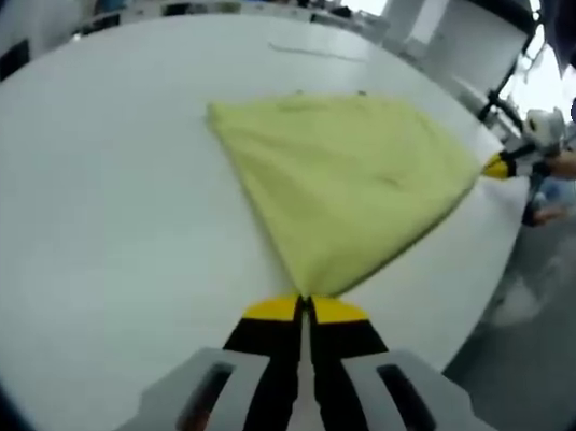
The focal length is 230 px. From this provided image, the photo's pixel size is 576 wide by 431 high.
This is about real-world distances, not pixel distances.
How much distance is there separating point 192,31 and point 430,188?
65.9cm

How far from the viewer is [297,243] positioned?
0.152 metres

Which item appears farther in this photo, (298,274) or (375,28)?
(375,28)

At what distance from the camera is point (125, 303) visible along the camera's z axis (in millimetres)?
105

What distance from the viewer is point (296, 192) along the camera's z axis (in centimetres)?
17.8

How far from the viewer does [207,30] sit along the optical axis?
1.451 feet

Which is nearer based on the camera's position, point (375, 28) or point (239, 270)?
point (239, 270)

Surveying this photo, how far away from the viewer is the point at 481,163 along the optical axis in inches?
13.28

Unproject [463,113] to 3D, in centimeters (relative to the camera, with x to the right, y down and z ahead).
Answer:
(59.0, -33.8, 54.6)

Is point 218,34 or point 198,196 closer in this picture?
point 198,196

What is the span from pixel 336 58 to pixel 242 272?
0.558 metres

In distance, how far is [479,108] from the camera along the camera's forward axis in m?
1.428

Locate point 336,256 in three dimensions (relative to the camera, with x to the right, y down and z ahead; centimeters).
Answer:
(3.2, 2.8, 15.0)

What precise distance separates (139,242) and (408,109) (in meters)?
0.437

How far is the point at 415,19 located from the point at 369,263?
177.78 inches

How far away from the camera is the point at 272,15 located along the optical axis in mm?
1633

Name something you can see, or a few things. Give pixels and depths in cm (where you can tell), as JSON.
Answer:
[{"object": "white counter", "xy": [89, 217]}, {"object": "garment", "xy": [342, 178], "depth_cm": 20.0}]

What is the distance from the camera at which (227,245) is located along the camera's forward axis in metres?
0.144
